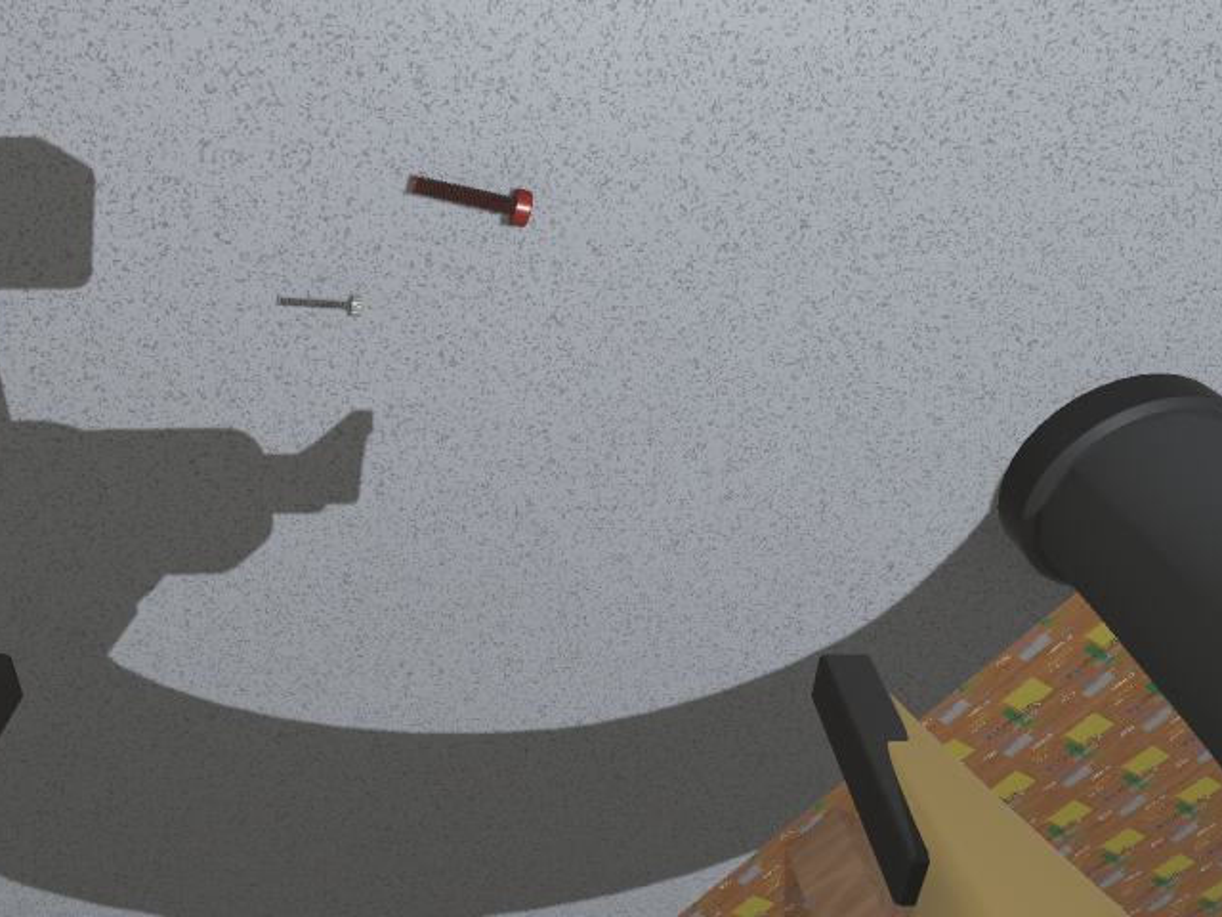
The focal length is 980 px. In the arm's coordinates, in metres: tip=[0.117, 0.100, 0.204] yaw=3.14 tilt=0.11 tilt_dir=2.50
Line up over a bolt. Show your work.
Bolt: at (480, 197)
Spot straight below the gripper: (401, 163)
Gap right in the image ≈ 0.023 m
Gap up in the image ≈ -0.009 m
Image right, in the arm's axes = (cos(yaw), sin(yaw)) = (cos(3.14), sin(3.14)) = (-1.000, 0.002)
Image up, in the arm's axes = (-sin(yaw), cos(yaw)) = (-0.002, -1.000)
Move = gap right × image right + gap up × image up = 0.023 × (-1.000, 0.002) + (-0.009) × (-0.002, -1.000) = (-0.023, 0.009) m
Target = tip + move = (0.117, 0.100) + (-0.023, 0.009) = (0.094, 0.109) m
Length of the move = √((-0.023)² + 0.009²) = 0.025 m
Lined up before moving (within 0.02 m)? 0.025 ≥ 0.02, so no
